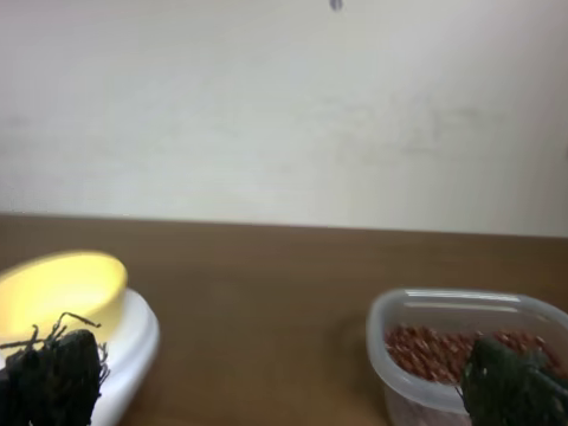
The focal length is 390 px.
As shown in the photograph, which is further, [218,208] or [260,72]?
[218,208]

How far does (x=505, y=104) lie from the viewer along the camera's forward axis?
53.9 centimetres

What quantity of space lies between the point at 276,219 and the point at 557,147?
17.22 inches

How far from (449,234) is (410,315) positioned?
0.319m

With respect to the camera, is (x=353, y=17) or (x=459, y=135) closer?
(x=353, y=17)

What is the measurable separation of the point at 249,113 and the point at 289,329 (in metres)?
0.339

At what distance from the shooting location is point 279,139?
1.973ft

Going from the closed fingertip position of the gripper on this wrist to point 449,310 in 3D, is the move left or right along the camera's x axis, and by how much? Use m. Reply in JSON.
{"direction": "right", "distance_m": 0.144}

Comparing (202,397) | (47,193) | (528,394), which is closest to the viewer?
(528,394)

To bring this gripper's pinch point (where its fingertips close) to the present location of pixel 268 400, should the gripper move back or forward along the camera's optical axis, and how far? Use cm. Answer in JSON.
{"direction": "forward", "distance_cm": 23.0}

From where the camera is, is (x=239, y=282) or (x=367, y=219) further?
(x=367, y=219)

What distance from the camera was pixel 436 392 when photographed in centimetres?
24.1

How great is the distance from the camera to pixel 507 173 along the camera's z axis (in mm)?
574

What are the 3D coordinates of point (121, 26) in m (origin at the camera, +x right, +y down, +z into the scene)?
(-0.242, -0.278, 0.570)

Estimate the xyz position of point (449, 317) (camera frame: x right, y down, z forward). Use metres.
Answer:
(0.145, 0.092, 0.336)

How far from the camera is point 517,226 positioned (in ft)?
1.979

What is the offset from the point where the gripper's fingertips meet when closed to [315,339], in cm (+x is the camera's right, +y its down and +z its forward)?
(3.2, 9.5, 29.9)

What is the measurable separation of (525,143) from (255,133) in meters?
0.403

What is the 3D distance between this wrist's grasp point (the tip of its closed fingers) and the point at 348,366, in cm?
29.1

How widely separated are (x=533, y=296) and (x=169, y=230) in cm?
53.0

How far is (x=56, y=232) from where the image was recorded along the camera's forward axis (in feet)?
2.101

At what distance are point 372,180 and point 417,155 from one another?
7.7 cm

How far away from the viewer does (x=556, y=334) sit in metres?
0.304

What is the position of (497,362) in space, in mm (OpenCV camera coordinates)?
(46, 32, 82)

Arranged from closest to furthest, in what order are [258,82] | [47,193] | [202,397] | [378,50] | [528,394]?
[528,394] < [202,397] < [378,50] < [258,82] < [47,193]

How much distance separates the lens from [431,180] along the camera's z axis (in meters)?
0.594

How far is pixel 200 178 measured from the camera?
0.644 metres
